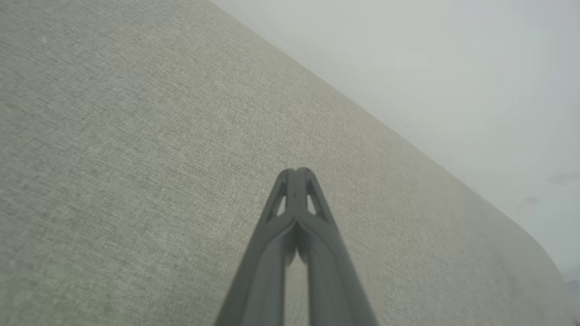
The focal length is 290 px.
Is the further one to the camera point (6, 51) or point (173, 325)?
point (6, 51)

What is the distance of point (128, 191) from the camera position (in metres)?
0.168

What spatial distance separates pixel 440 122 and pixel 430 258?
0.450 m

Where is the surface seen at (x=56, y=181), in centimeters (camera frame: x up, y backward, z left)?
(-0.9, -15.2, 11.9)

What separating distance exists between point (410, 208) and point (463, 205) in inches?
6.16

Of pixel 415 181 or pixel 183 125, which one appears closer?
pixel 183 125

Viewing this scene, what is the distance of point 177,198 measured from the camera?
0.181 m

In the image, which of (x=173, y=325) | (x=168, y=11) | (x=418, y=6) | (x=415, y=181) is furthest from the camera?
(x=418, y=6)

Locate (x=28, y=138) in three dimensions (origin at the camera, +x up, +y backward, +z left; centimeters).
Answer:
(1.3, -15.6, 13.8)

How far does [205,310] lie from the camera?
0.155 meters

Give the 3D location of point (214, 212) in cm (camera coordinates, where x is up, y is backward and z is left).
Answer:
(-3.1, -18.9, 4.8)

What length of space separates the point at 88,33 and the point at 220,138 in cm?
12.8

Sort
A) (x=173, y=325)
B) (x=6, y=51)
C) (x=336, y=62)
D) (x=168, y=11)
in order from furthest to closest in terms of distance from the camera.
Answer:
(x=336, y=62) → (x=168, y=11) → (x=6, y=51) → (x=173, y=325)

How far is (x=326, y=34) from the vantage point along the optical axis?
1.847 feet

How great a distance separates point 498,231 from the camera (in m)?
0.440

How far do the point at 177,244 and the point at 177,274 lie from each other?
0.65 inches

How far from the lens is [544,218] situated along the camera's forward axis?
2.536ft

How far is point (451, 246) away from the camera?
32.2cm

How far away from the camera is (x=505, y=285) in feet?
1.118

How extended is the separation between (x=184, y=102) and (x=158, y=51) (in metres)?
0.062

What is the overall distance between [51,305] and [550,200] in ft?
3.288

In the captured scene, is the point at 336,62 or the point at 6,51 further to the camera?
the point at 336,62

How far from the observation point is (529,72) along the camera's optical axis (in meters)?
0.544
